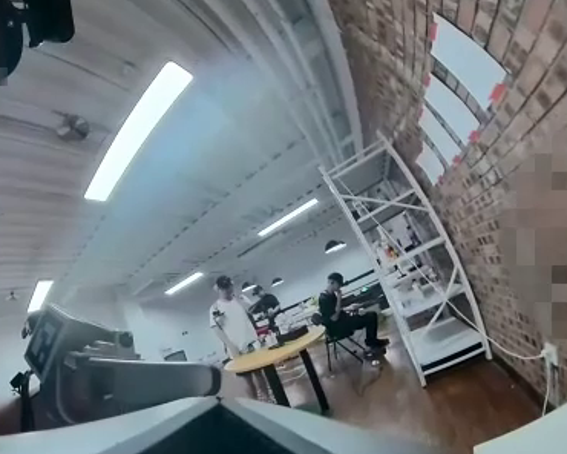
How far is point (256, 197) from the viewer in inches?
133.58

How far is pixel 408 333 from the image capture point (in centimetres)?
164.0

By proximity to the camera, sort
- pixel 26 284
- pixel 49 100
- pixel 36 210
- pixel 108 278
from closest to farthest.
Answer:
pixel 49 100
pixel 36 210
pixel 26 284
pixel 108 278

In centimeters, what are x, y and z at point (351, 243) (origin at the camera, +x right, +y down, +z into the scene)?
(133.8, 29.0, 465.7)

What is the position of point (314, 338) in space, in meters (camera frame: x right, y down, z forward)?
(0.267, 0.821, 1.651)

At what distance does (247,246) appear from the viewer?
15.141 feet

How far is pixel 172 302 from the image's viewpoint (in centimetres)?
445.0

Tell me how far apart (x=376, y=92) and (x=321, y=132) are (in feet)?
3.552

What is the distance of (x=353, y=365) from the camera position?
99.91 inches

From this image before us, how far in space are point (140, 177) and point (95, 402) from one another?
8.810 feet

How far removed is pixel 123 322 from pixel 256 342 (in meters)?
3.561

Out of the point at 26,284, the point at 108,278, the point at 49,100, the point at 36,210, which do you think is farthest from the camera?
the point at 108,278

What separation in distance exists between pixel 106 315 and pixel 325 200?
16.090 feet

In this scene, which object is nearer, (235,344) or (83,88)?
(83,88)

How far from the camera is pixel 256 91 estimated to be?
217.6cm

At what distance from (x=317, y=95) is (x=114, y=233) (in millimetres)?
3047

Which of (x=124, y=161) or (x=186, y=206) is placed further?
(x=186, y=206)

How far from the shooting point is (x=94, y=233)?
8.151 ft

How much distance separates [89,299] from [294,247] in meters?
4.371

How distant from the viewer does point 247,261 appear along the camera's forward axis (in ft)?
15.545

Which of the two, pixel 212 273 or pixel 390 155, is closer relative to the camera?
pixel 390 155

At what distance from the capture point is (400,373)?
187.3cm

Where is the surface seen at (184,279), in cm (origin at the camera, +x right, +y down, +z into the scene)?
(-202.4, 106.4, 439.0)
